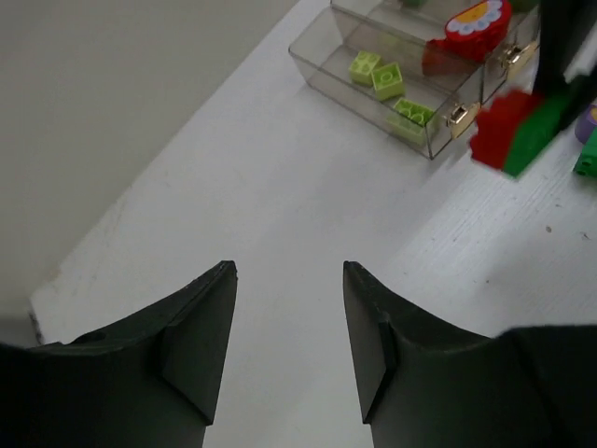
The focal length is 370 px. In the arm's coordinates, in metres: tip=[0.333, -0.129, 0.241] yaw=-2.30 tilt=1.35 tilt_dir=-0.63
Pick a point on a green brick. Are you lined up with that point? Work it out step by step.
Green brick: pixel (366, 63)
Going straight down, the gripper lands at: (393, 341)
Offset right in the image ~ 0.010 m, ignoring height (the point only appears left of the landing spot because of the viewpoint)
Offset up in the image ~ 0.328 m
Image right, in the arm's axes = (cos(yaw), sin(yaw)) = (cos(-2.30), sin(-2.30)) = (-0.666, -0.746)
Image up, in the arm's axes = (-sin(yaw), cos(yaw)) = (0.746, -0.666)
Move = offset right * image right + offset up * image up = 0.010 * (-0.666, -0.746) + 0.328 * (0.746, -0.666) = (0.238, -0.226) m
Target = tip + move = (0.333, -0.129) + (0.238, -0.226) = (0.571, -0.355) m
Distance to move = sqrt(0.238**2 + (-0.226)**2) = 0.328 m
Lined up (within 0.02 m)? 0.328 >= 0.02, so no
